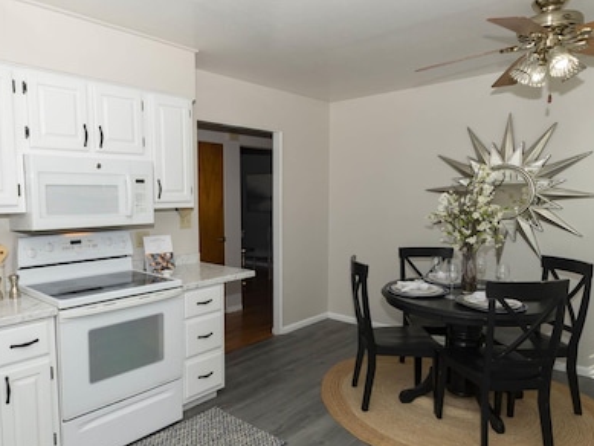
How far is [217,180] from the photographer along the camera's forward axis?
5281mm

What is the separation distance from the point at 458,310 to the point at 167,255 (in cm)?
200

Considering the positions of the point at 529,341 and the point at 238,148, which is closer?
the point at 529,341

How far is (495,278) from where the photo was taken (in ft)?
10.9

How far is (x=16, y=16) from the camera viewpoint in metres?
2.27

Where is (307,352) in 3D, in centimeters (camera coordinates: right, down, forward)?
(8, 123, 415)

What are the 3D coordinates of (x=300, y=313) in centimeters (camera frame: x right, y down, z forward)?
(1, 102, 487)

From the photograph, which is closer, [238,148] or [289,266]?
[289,266]

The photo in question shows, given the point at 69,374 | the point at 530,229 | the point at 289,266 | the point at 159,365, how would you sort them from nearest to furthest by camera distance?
the point at 69,374 < the point at 159,365 < the point at 530,229 < the point at 289,266

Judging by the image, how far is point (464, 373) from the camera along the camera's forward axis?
2.69 meters

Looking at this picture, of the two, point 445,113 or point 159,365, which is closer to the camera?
point 159,365

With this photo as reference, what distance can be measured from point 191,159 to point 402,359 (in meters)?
2.51

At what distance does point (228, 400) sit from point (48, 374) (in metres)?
1.37

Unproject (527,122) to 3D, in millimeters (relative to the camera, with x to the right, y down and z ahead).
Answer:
(1906, -831, 3988)

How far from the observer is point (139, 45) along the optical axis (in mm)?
2854

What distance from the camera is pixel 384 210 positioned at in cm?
478

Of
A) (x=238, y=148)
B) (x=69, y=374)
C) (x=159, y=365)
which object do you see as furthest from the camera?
(x=238, y=148)

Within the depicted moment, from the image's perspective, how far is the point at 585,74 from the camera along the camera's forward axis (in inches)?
147

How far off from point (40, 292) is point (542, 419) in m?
2.94

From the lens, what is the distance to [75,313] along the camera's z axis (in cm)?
217

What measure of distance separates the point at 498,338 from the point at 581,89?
7.00 ft

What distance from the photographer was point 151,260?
3.11 m

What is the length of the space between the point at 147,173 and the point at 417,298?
1971mm
